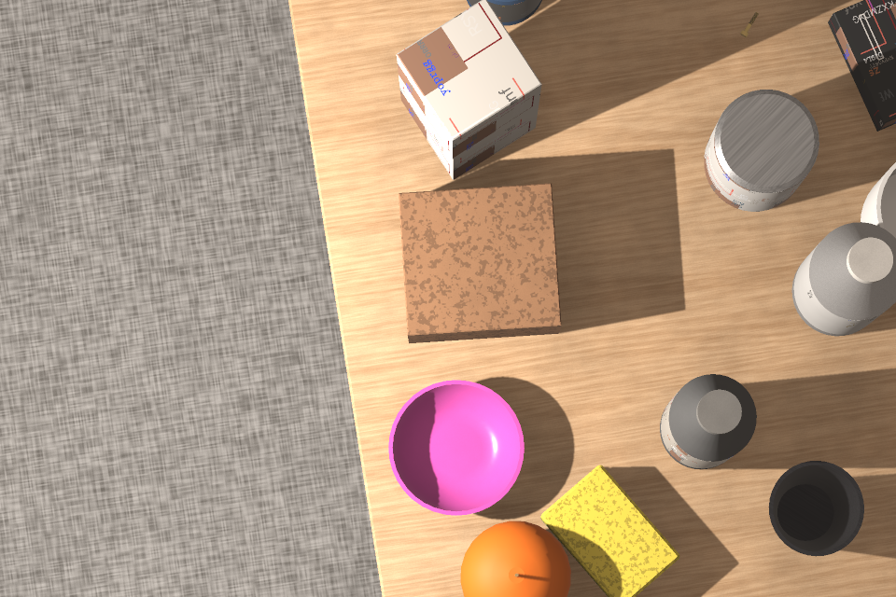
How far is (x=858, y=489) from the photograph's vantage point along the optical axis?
2.355 metres

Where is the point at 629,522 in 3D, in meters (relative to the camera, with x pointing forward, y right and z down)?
(2.401, 0.131, 0.161)

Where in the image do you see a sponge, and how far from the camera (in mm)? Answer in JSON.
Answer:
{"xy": [609, 535], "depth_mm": 2400}

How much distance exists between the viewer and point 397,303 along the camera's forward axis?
96.42 inches

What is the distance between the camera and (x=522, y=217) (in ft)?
7.841

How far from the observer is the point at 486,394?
95.11 inches

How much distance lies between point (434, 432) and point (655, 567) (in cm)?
18.9

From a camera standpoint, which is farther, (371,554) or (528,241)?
(371,554)

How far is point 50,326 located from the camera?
11.003ft

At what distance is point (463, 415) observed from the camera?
243.6 centimetres

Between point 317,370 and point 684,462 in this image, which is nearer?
point 684,462

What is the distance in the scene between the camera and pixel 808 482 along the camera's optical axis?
95.41 inches

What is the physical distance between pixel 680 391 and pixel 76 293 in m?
1.174

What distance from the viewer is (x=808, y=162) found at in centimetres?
234.8

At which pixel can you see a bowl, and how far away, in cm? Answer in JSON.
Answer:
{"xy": [455, 448], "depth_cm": 243.4}

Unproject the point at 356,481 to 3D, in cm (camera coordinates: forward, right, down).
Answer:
(333.7, -9.2, 18.3)

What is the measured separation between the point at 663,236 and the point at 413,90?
246mm

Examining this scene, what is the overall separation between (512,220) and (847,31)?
0.932 feet

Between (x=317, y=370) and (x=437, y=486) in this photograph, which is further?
(x=317, y=370)
